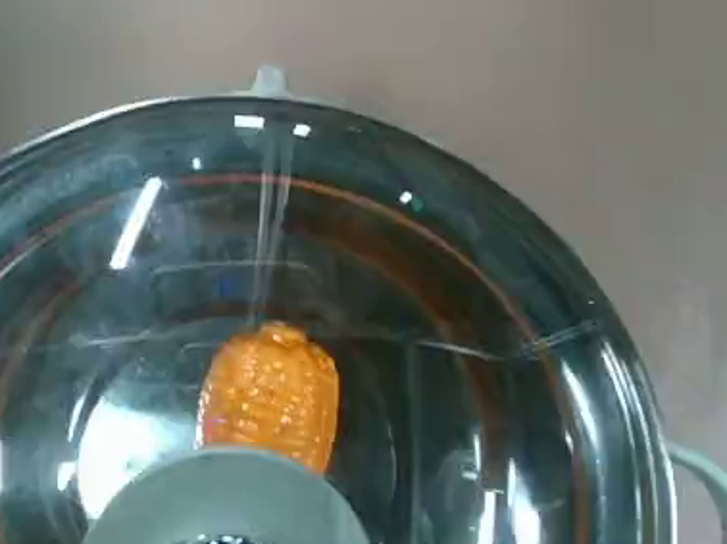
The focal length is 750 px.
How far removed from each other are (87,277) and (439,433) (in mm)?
124

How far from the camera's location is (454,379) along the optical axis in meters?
0.245

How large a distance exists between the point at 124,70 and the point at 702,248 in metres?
0.269

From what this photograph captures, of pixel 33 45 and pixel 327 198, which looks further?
pixel 33 45

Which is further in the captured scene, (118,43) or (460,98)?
(460,98)

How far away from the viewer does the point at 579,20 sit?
0.353 meters

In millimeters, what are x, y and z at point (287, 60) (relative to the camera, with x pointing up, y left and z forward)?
(92, 34, 333)

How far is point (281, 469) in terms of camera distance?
0.499 ft

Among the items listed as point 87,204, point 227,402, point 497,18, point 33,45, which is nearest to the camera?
point 87,204

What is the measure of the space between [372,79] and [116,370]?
172 mm

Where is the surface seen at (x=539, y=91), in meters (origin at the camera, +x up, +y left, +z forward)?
(0.079, -0.076, 0.349)

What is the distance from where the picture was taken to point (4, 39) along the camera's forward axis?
1.034ft

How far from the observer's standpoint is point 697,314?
355 mm

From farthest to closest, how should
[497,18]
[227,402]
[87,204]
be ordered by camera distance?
[497,18]
[227,402]
[87,204]

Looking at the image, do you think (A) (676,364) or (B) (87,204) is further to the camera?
(A) (676,364)

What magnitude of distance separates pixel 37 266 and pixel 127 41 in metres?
0.149

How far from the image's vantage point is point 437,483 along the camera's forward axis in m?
0.248

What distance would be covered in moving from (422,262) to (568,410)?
0.061 meters

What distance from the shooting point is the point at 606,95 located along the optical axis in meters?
0.353

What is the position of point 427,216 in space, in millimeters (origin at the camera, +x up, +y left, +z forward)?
(16, -18, 223)

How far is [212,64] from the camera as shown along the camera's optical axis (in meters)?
0.328

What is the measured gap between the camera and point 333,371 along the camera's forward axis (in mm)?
257

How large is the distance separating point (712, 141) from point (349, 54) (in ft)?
0.551
